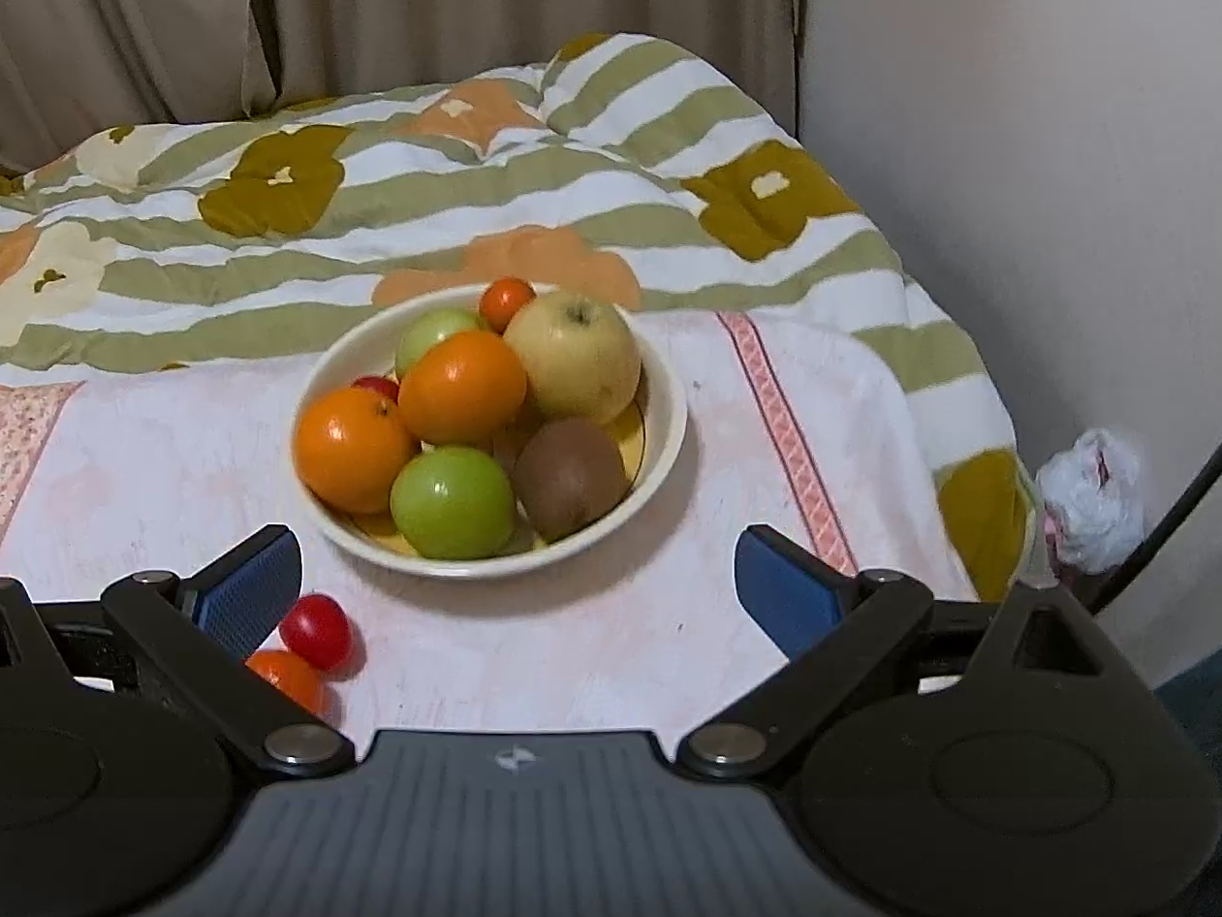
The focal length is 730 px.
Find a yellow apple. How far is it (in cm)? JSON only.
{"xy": [576, 354], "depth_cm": 33.3}
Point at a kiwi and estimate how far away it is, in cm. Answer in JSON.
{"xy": [569, 477], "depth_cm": 29.7}
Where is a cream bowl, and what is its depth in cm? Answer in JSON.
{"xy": [663, 436], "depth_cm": 33.2}
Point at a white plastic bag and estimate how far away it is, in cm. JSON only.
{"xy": [1094, 499], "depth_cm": 55.4}
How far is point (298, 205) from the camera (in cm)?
95.2
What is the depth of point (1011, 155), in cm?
71.2
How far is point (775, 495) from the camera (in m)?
0.327
